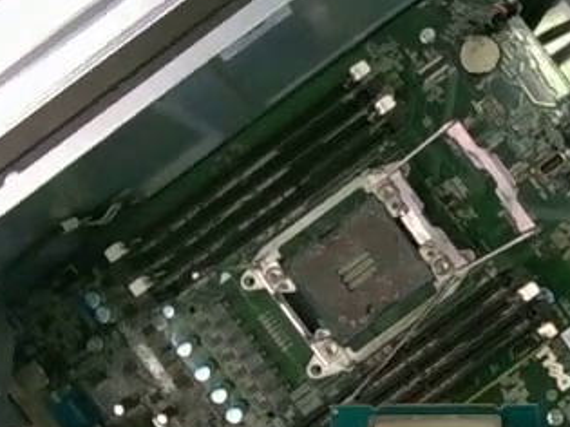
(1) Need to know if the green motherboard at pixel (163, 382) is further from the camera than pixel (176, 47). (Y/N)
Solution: Y
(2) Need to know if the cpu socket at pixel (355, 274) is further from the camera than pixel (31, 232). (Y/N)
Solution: Y
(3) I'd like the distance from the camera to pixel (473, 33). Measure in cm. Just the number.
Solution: 35.7
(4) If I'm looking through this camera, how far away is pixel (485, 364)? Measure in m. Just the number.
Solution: 0.350
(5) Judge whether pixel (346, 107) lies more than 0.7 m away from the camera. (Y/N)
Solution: N
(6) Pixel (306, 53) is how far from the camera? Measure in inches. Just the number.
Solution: 12.8
